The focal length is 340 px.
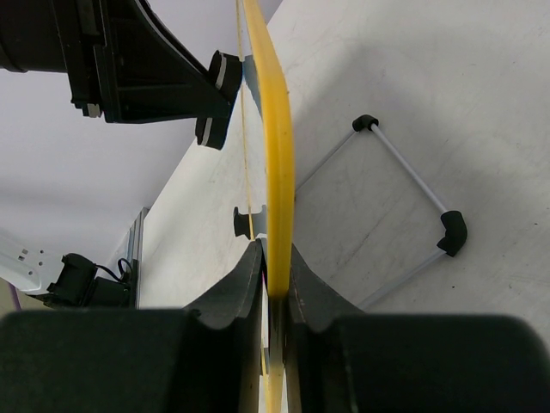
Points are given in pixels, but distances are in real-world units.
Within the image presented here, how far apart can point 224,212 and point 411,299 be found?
304 mm

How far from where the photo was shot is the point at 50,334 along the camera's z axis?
3.3 cm

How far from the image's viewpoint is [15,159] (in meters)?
0.730

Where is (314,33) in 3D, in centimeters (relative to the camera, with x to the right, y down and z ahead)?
(5.3, -24.8, 46.5)

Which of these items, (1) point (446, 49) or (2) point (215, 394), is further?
(1) point (446, 49)

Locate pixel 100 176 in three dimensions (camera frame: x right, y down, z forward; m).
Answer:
(-0.422, -0.082, 0.803)

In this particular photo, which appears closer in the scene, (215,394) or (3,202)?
(215,394)

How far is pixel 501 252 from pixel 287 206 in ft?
0.456

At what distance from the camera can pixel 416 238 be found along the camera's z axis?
0.675 feet

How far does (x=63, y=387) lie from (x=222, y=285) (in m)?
0.065

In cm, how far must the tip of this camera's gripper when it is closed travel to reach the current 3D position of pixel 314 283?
5.4

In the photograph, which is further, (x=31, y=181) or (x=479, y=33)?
(x=31, y=181)

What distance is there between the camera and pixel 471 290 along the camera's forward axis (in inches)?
6.68

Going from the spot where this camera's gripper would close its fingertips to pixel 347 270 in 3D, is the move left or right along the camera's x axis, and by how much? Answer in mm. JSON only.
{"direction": "right", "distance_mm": 52}

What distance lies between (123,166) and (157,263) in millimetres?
332

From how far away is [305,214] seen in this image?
30.5cm

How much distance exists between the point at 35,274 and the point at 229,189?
31.4 centimetres

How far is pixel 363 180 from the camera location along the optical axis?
26.3cm

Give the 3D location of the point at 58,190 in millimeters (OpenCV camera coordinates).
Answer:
(-518, -49, 790)

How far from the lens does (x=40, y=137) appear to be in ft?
2.374

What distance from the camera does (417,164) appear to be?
227mm

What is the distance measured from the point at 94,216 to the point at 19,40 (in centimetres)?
73.6

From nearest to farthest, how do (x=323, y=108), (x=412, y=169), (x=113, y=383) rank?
(x=113, y=383), (x=412, y=169), (x=323, y=108)

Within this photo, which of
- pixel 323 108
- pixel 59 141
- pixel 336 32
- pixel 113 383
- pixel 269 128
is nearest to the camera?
pixel 113 383

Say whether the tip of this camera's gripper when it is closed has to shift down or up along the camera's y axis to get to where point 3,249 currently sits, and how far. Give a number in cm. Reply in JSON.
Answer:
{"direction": "down", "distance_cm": 3.6}

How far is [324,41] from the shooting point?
1.404ft

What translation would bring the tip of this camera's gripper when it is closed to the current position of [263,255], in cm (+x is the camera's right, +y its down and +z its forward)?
(-0.3, -0.1, -2.6)
